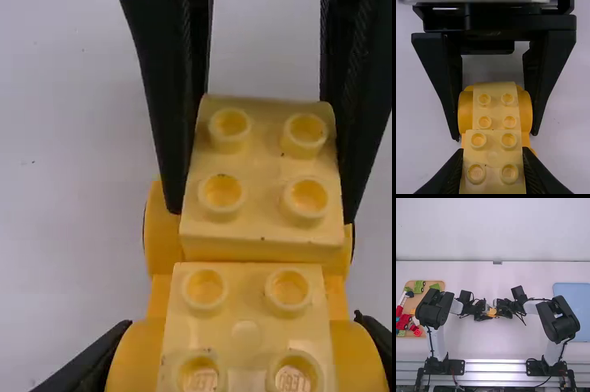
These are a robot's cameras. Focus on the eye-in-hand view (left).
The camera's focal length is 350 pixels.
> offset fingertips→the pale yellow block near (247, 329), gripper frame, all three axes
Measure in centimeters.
right 0.0; up 2.6; back 2.3
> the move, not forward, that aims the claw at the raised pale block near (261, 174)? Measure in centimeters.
right 0.3; up 4.8
